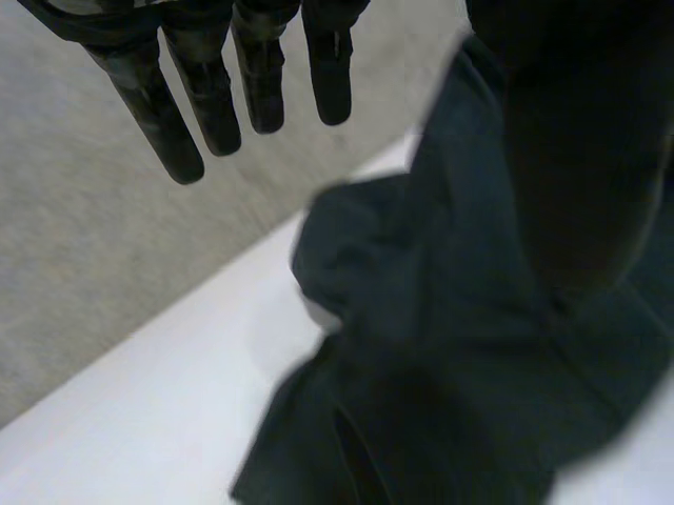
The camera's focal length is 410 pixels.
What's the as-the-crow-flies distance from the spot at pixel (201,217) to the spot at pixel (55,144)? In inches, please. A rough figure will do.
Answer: Somewhere around 9 in.
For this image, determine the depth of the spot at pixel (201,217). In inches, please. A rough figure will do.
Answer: 28 in or so.
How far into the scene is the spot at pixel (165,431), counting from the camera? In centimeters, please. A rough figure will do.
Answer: Somewhere near 41 cm.
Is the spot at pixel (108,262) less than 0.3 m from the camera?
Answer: no
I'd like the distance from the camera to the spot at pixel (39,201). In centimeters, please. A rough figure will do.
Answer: It's roughly 59 cm from the lens.
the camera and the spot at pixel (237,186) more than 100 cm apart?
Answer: no
